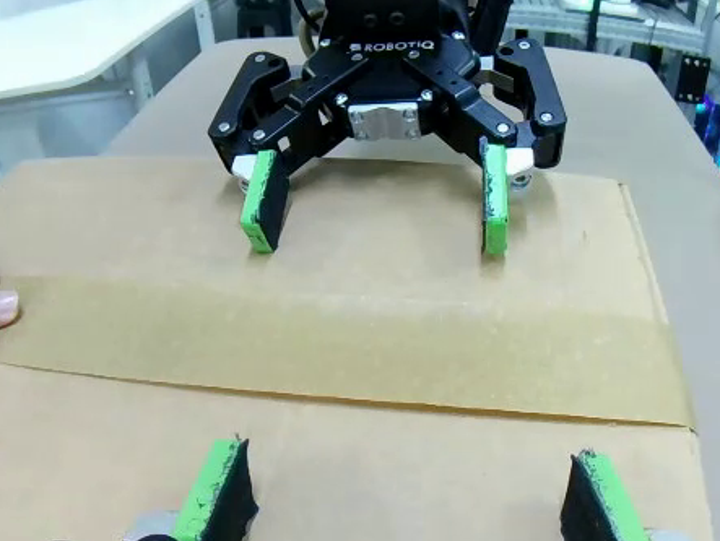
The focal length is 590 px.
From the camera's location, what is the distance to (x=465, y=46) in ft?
0.81

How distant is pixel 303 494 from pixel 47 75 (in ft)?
2.95

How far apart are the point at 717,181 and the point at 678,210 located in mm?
81

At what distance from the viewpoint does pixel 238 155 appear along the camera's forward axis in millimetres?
246

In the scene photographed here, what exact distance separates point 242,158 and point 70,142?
1761 millimetres

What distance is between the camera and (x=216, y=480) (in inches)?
4.62

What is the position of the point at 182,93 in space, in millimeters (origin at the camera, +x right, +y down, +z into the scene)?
(-206, -208, 648)

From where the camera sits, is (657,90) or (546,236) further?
(657,90)

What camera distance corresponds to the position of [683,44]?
1305 mm

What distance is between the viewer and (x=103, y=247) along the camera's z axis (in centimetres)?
24.0

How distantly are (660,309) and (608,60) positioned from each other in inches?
23.68

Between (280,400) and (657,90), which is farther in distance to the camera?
(657,90)

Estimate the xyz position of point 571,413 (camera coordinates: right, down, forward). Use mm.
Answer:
(63, 42, 165)

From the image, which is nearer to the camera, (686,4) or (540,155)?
(540,155)

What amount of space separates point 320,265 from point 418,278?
0.124 ft

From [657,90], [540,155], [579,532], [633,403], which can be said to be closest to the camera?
[579,532]

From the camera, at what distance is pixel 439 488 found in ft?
0.47

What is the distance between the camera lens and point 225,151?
0.25 m

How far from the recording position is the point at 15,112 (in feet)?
5.02

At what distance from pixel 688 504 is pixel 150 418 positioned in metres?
0.15

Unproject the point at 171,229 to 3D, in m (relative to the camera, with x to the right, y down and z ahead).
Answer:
(-0.082, -0.018, 0.247)

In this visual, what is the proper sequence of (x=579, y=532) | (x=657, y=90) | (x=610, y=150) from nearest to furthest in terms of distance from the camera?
(x=579, y=532)
(x=610, y=150)
(x=657, y=90)

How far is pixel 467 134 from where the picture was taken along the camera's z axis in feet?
0.78
